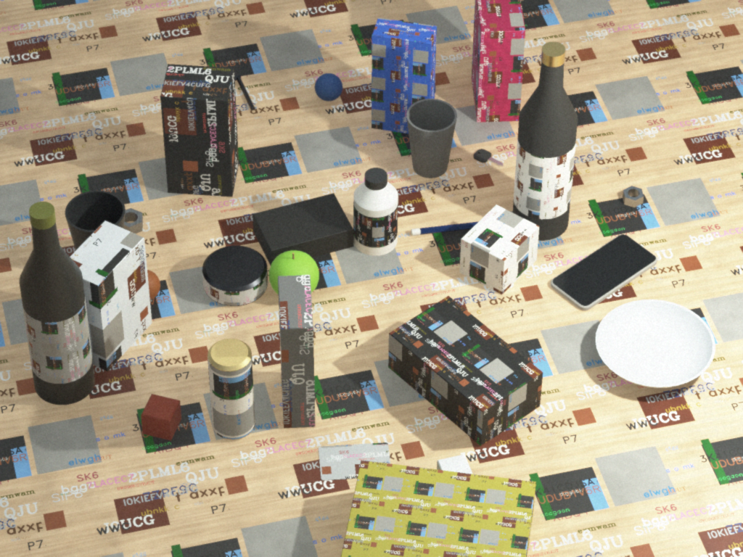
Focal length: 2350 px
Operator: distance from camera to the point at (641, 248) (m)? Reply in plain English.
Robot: About 3.12 m from the camera.
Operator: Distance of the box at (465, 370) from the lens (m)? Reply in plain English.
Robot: The camera is 2.89 m from the box at (465, 370).
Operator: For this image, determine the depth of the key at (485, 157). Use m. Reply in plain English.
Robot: That's 3.25 m.
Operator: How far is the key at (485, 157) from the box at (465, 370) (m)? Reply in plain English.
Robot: 0.46 m or so.
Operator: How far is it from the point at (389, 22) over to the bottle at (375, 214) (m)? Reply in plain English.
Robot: ~0.29 m
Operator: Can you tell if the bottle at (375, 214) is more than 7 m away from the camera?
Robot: no
